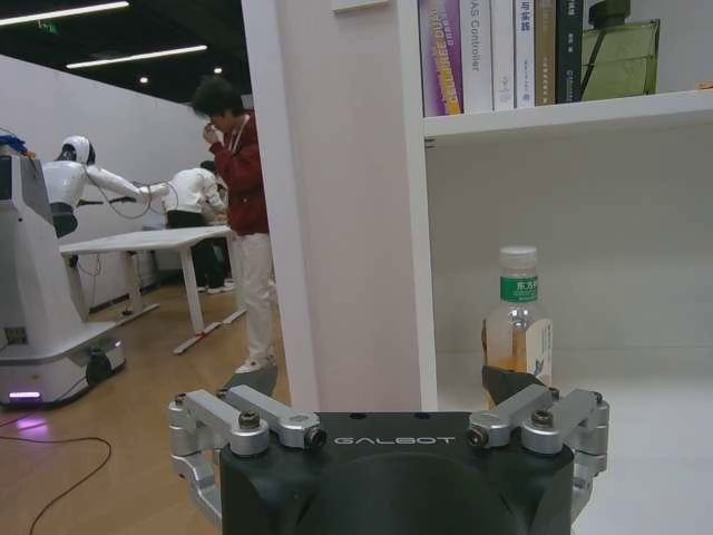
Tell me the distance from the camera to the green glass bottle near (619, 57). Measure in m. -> 0.483
